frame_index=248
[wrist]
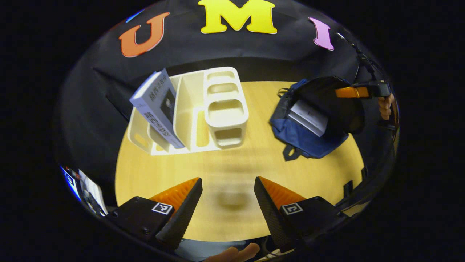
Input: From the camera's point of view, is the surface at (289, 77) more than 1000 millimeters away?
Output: no
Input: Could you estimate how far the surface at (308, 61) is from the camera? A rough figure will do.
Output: Depth: 363 millimeters.
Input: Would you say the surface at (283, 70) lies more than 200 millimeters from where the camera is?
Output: yes
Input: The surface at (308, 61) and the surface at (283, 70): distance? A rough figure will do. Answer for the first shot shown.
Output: ~159 millimeters
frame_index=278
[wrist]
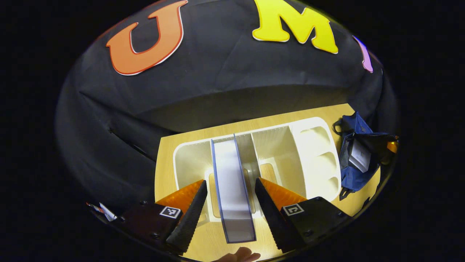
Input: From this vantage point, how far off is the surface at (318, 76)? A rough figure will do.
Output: Its depth is about 296 millimeters.
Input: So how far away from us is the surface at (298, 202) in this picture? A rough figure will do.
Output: Maybe 69 millimeters.
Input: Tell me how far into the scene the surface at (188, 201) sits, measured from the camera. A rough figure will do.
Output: The depth is 90 millimeters.
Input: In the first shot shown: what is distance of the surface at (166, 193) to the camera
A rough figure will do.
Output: About 88 millimeters from the camera.
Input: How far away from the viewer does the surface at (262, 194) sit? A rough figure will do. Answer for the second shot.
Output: I'd say 120 millimeters.
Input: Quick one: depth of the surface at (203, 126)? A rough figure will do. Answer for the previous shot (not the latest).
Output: It's about 406 millimeters away.
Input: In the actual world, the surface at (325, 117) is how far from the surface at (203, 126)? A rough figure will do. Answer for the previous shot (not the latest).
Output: I get 478 millimeters.
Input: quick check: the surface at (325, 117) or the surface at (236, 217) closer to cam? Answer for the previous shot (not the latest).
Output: That's the surface at (236, 217).
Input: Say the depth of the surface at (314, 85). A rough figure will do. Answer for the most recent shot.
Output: 338 millimeters or so.
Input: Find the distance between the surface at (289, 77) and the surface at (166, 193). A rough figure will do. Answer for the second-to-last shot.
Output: Just about 695 millimeters.
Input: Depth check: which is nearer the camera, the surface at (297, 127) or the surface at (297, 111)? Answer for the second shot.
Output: The surface at (297, 127) is nearer.
